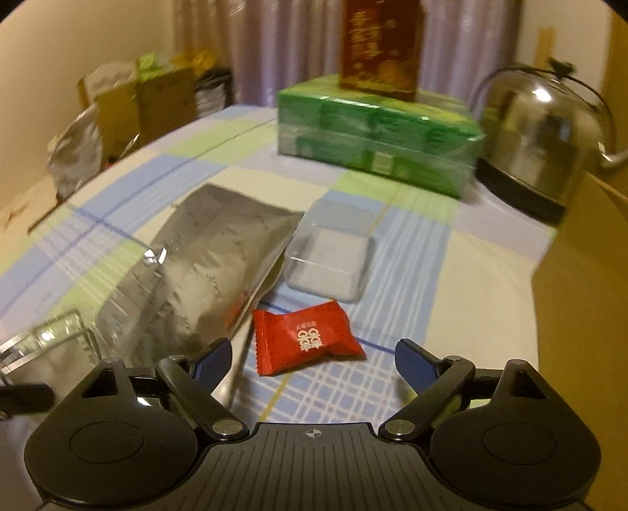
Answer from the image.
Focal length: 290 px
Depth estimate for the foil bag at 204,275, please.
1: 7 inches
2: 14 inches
1
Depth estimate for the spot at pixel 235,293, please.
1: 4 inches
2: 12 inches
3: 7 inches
3
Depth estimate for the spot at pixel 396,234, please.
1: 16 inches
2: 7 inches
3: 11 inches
3
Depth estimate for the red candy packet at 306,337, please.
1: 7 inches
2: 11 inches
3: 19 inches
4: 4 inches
1
